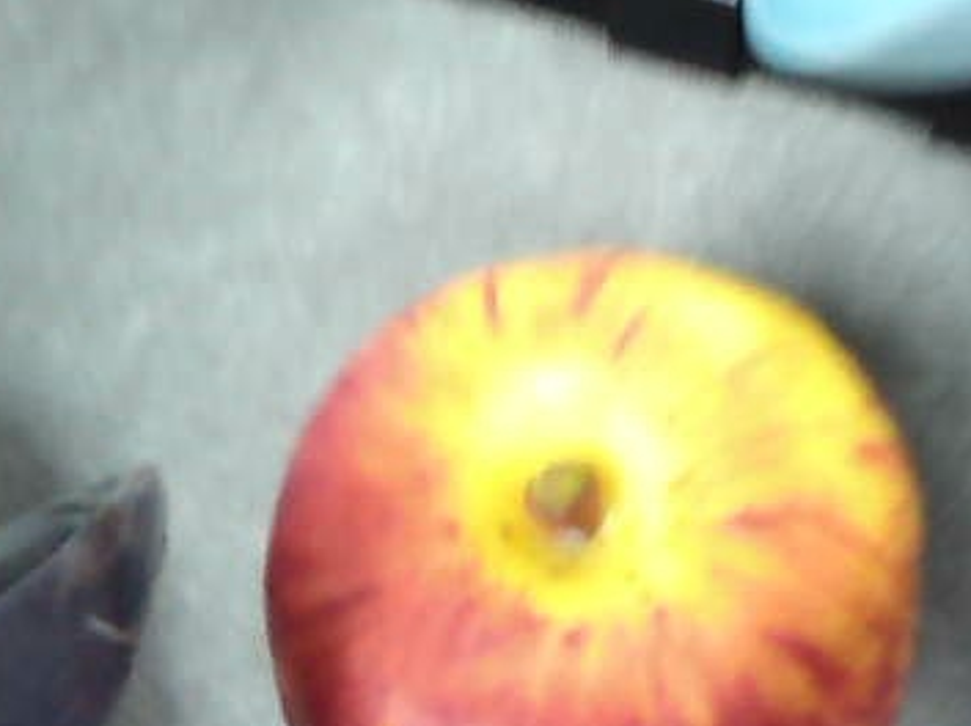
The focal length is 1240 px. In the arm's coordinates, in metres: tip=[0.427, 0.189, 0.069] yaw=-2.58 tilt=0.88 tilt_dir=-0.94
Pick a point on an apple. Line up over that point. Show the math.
Apple: at (595, 565)
Going straight down, the gripper lands at: (601, 496)
Gap right in the picture ≈ 0.000 m
Gap up in the picture ≈ -0.011 m
Picture right, in the arm's axes = (cos(yaw), sin(yaw)) = (cos(-2.58), sin(-2.58)) = (-0.846, -0.533)
Picture up, in the arm's axes = (-sin(yaw), cos(yaw)) = (0.533, -0.846)
Move = gap right * picture right + gap up * picture up = 0.000 * (-0.846, -0.533) + (-0.011) * (0.533, -0.846) = (-0.006, 0.009) m
Target = tip + move = (0.427, 0.189) + (-0.006, 0.009) = (0.421, 0.198) m
Length of the move = sqrt((-0.006)^2 + 0.009^2) = 0.011 m
Lined up already (within 0.02 m)? 0.011 < 0.02, so yes
